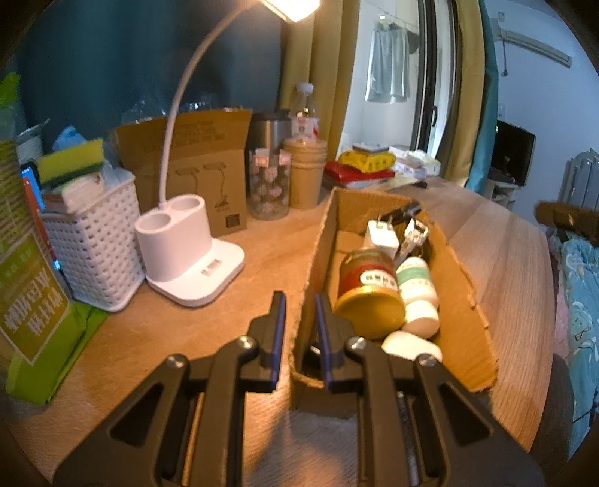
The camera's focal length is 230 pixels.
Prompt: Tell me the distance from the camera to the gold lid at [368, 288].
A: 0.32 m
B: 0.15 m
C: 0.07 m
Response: B: 0.15 m

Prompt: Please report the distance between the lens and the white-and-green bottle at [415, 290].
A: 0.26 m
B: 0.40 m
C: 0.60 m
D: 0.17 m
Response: D: 0.17 m

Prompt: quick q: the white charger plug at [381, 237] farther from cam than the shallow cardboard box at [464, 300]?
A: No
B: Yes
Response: B: Yes

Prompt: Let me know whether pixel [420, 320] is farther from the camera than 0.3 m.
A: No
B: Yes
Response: A: No

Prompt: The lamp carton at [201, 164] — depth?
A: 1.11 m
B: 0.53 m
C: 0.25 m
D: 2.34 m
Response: C: 0.25 m

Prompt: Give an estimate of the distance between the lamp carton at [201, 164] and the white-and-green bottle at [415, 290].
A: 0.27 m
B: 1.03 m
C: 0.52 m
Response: A: 0.27 m

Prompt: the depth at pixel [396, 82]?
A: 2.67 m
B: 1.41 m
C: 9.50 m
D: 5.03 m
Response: B: 1.41 m

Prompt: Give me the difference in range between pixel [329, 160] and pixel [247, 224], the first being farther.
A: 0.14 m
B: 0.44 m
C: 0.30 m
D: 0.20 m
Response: D: 0.20 m

